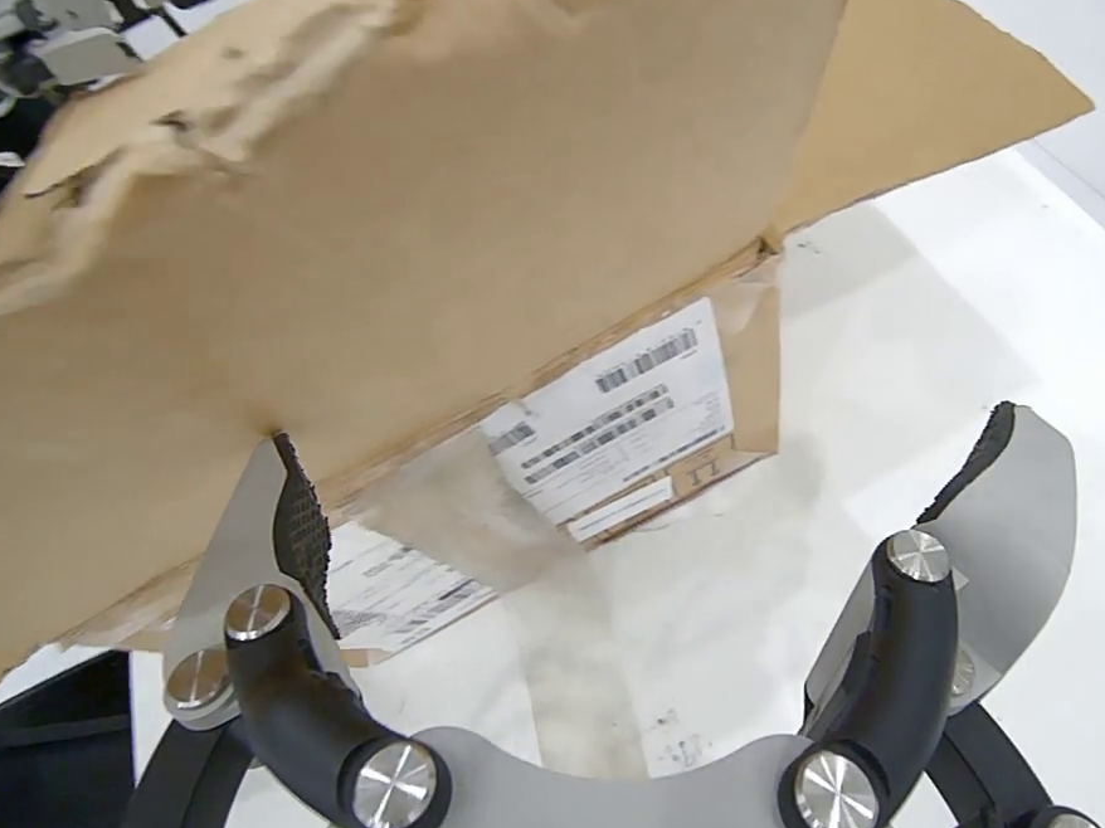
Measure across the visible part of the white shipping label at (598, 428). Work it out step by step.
Real span ~ 8.0 cm
Edges: (508, 479), (723, 360)
Apparent span = sqrt((723 - 508)**2 + (479 - 360)**2) = 246 px
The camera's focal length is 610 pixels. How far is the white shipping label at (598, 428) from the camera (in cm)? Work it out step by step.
Depth = focal length * real span / apparent span = 610 * 8.0 / 246 = 19.8 cm
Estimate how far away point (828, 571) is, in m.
0.269
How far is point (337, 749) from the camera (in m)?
0.063
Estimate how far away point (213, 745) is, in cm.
7.5
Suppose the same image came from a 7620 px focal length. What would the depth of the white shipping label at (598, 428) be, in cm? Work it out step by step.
Depth = focal length * real span / apparent span = 7620 * 8.0 / 246 = 247.8 cm
